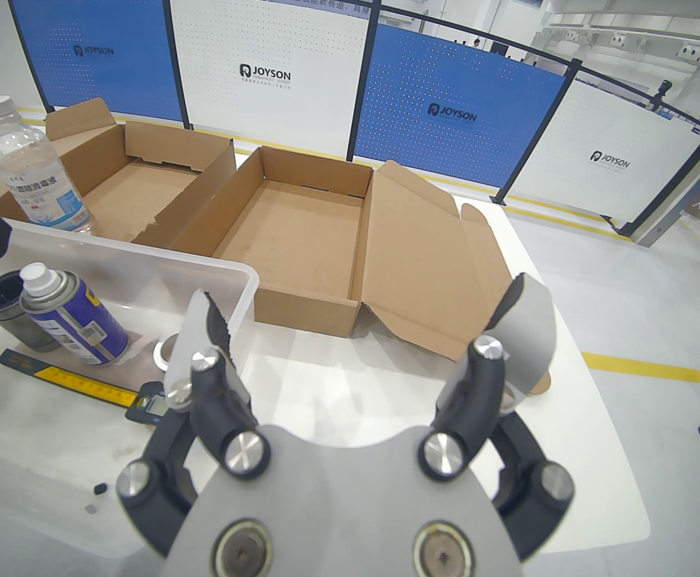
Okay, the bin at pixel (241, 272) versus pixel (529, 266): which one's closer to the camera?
The bin at pixel (241, 272).
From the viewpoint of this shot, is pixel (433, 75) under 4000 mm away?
Yep.
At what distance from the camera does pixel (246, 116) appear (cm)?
219.8 cm.
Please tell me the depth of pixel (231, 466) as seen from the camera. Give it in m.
0.053 m.
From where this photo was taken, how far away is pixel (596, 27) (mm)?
2076 mm.
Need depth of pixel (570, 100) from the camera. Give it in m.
1.805 m.
